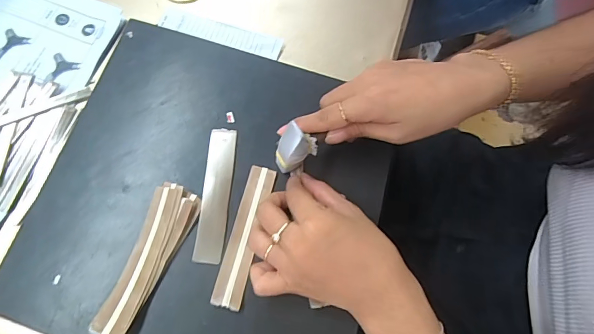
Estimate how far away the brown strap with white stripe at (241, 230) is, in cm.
33.1
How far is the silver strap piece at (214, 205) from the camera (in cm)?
34.5
